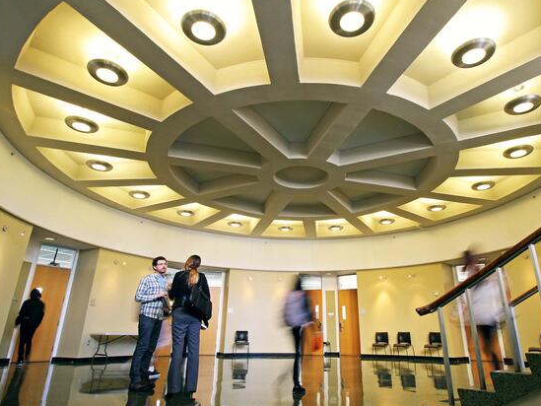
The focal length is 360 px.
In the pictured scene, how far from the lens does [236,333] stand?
40.7 feet

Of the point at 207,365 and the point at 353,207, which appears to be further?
the point at 353,207

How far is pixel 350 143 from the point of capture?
7532 mm

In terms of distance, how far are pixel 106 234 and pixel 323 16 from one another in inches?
332

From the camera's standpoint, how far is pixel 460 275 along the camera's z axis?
11.4 meters

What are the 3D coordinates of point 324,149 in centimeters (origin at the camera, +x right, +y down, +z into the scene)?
(108, -106, 703)

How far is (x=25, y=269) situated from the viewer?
30.4 ft

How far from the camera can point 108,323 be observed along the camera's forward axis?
10102mm

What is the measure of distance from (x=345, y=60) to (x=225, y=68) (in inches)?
69.7

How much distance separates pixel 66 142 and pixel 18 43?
2.52 metres

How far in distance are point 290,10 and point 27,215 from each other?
6902 mm

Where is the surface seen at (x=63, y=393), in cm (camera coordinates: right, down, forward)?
(-229, 212, 418)

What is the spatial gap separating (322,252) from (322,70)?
358 inches

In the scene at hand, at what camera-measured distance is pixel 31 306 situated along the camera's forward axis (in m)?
8.27

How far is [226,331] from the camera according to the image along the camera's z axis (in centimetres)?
1246

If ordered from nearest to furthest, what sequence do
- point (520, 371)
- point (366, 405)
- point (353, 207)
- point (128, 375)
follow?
1. point (520, 371)
2. point (366, 405)
3. point (128, 375)
4. point (353, 207)

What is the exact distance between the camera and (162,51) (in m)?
4.53

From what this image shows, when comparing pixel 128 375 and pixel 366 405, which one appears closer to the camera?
pixel 366 405

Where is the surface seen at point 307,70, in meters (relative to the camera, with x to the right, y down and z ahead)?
(0.54, -1.88, 5.08)

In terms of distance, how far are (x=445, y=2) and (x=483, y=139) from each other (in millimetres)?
3489

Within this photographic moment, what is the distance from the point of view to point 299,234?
522 inches

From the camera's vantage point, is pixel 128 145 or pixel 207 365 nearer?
pixel 128 145

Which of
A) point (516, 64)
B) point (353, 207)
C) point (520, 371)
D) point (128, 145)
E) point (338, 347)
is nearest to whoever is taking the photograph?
point (520, 371)
